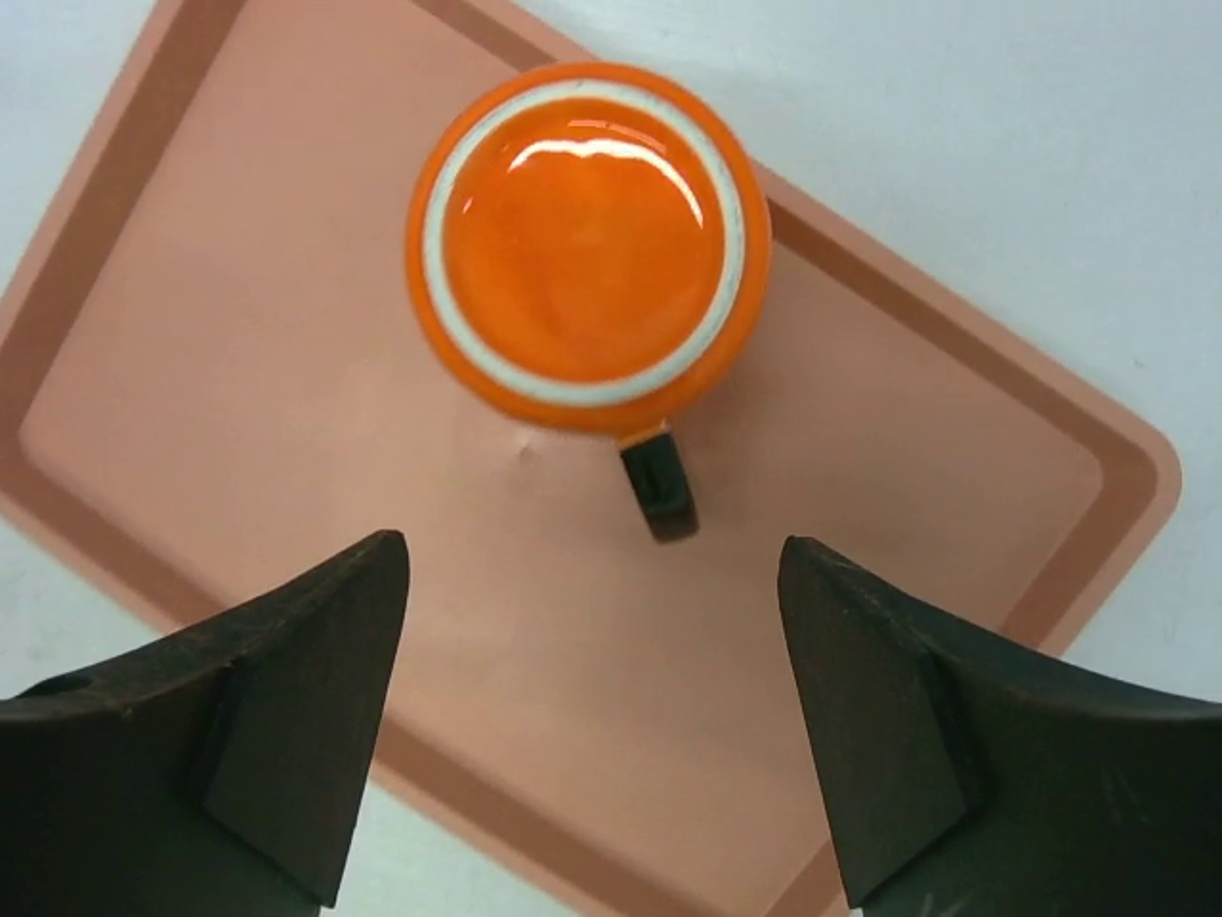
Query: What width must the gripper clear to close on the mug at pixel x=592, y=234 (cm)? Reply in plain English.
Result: To fit around the mug at pixel x=592, y=234, the fingers should spread 7.9 cm.
